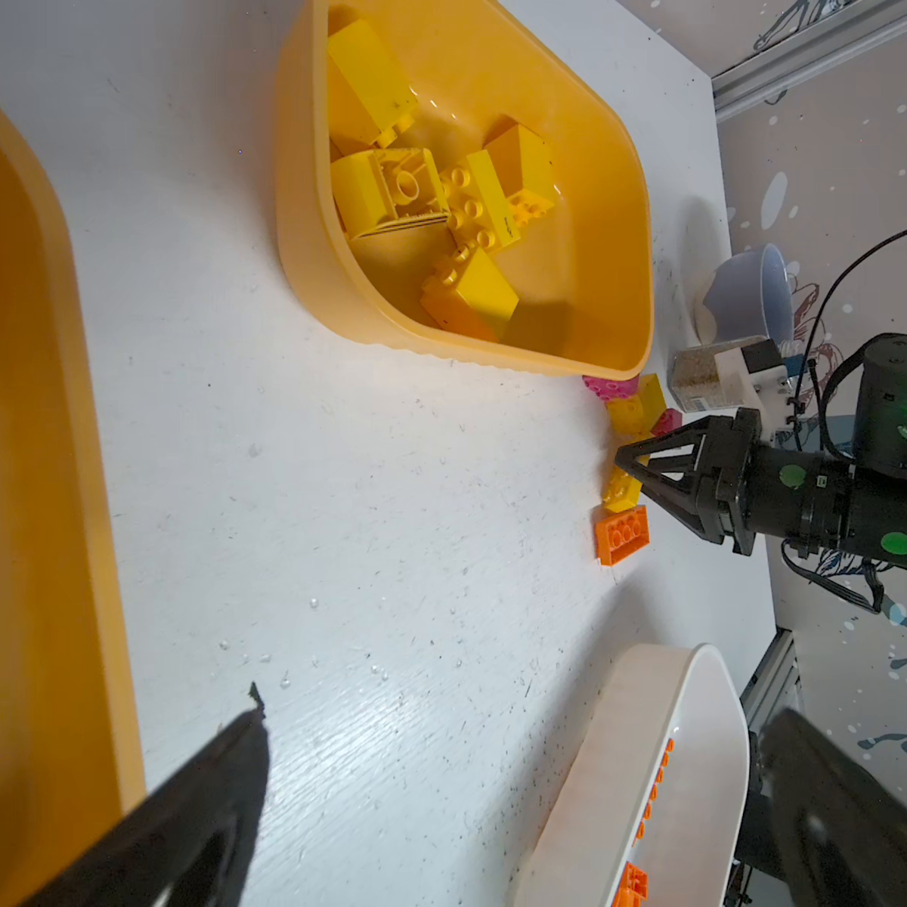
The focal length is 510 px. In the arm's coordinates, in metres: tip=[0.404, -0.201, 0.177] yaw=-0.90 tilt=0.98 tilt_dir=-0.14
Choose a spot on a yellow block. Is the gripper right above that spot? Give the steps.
Yellow block: at (520, 149)
Spot straight below the gripper: (207, 624)
Gap right in the image ≈ 0.136 m
Gap up in the image ≈ 0.242 m
Image right, in the arm's axes = (cos(yaw), sin(yaw)) = (cos(-0.90), sin(-0.90)) = (0.622, -0.783)
Image up, in the arm's axes = (-sin(yaw), cos(yaw)) = (0.783, 0.622)
Move = gap right × image right + gap up × image up = 0.136 × (0.622, -0.783) + 0.242 × (0.783, 0.622) = (0.274, 0.044) m
New position = tip + move = (0.404, -0.201) + (0.274, 0.044) = (0.678, -0.157) m
Length of the move = √(0.274² + 0.044²) = 0.278 m
Lined up (within 0.02 m)? 0.278 ≥ 0.02, so no
